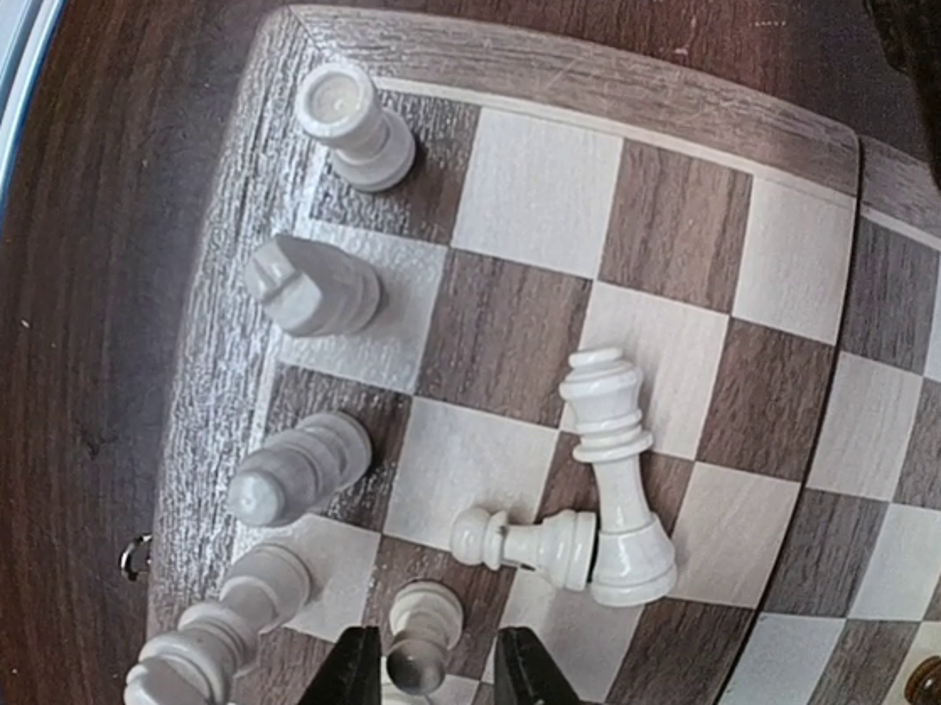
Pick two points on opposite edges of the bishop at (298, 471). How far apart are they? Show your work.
True span ≈ 1.4 cm
Edges: (278, 432), (317, 509)
Span in the image = sqrt((317 - 278)^2 + (509 - 432)^2) = 86 px
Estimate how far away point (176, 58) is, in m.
0.144
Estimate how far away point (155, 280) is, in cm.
14.7
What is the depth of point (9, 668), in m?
0.163
